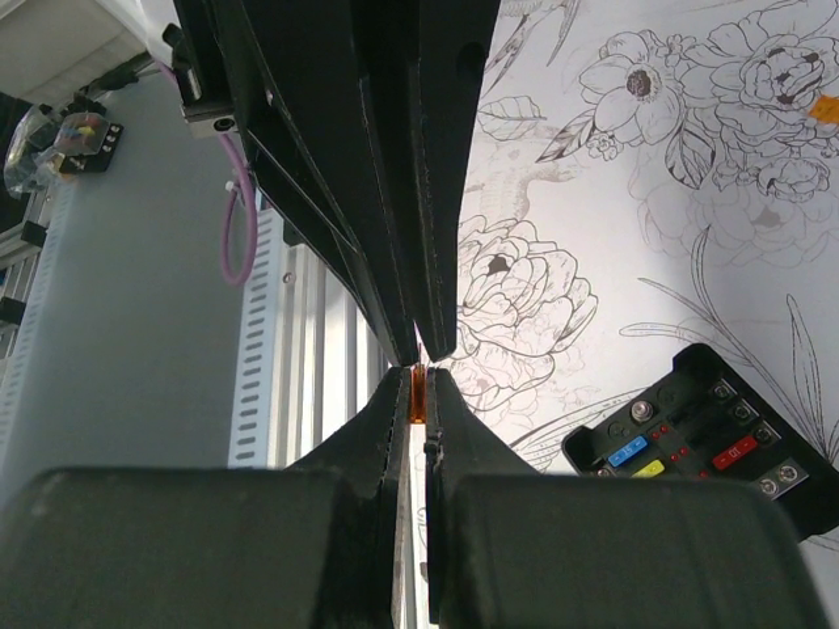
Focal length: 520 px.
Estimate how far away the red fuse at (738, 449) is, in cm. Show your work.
Actual size ≈ 2.0 cm
Edge pixels: (714, 466), (754, 440)
Size in pixels = √((754 − 714)² + (466 − 440)²) = 48 px
Depth = focal length × actual size / size in pixels = 520 × 2.0 / 48 = 21.7 cm
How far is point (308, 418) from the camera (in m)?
0.375
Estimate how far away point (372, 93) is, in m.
0.116
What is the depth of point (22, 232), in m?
0.665
